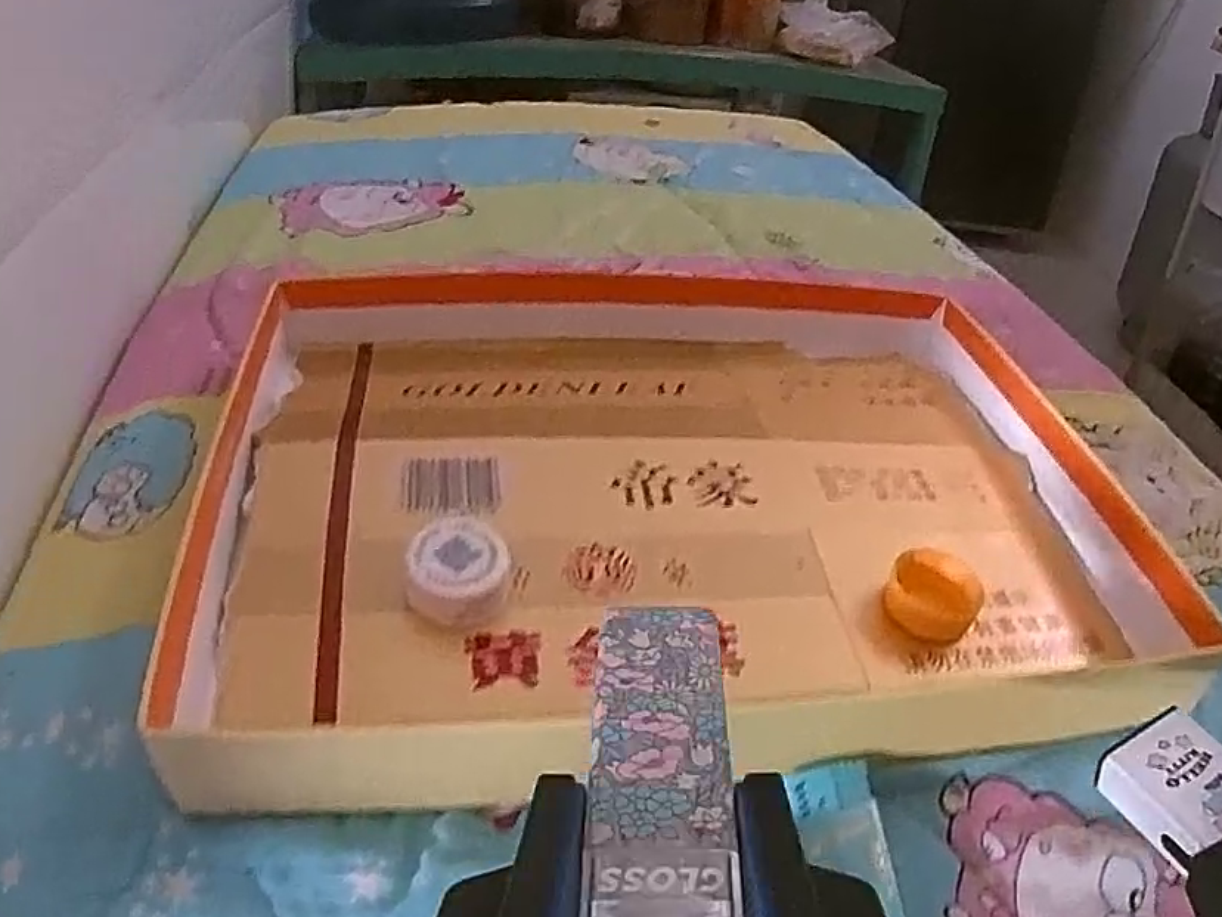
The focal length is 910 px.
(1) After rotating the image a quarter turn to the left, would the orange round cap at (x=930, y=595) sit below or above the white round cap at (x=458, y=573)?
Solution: Above
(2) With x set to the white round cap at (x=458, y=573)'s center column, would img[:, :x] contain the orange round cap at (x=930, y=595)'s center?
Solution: No
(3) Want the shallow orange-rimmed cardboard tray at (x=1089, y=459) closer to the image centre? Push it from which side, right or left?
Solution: Right
